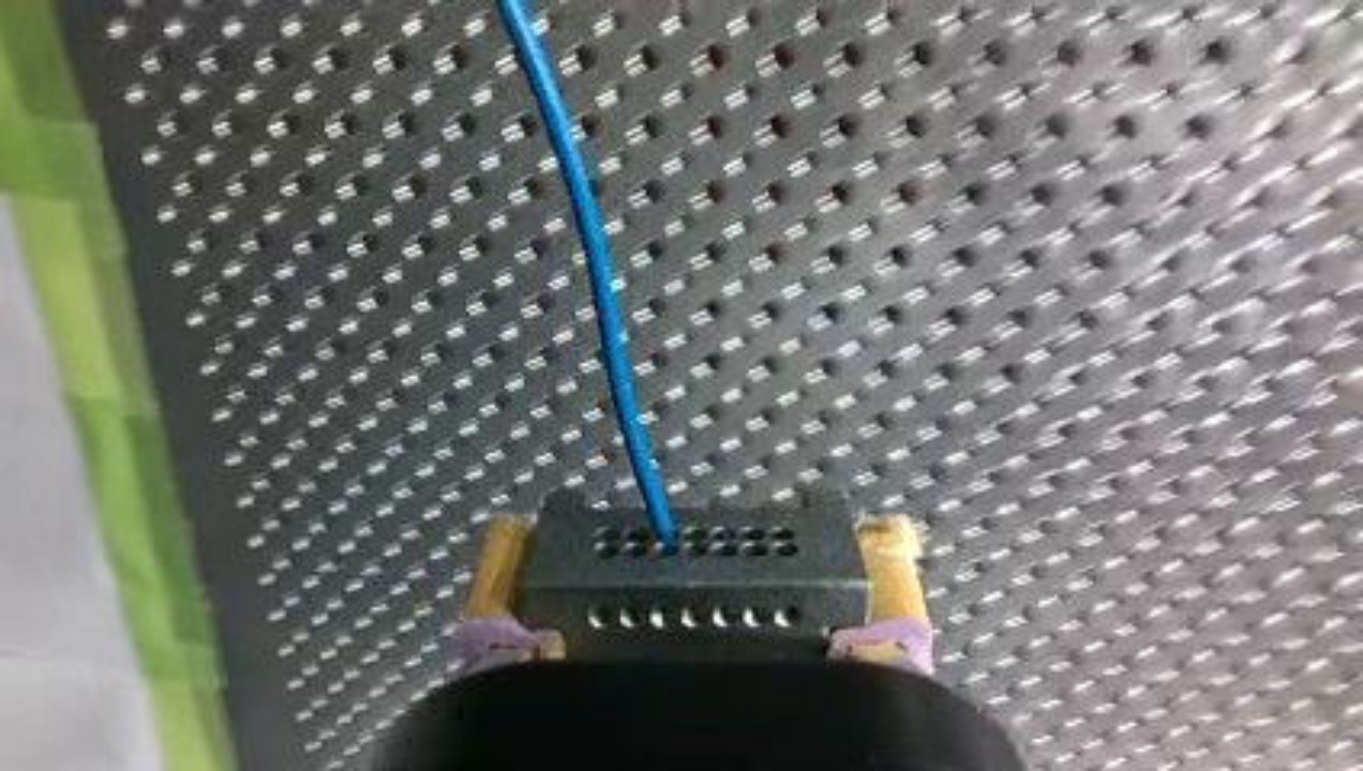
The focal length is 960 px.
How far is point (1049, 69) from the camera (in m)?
0.272
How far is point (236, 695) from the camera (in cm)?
45.2
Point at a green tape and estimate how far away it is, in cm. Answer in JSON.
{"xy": [81, 322], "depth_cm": 36.4}
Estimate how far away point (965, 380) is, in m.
0.321
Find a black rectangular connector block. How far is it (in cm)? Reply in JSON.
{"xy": [692, 557], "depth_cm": 10.7}
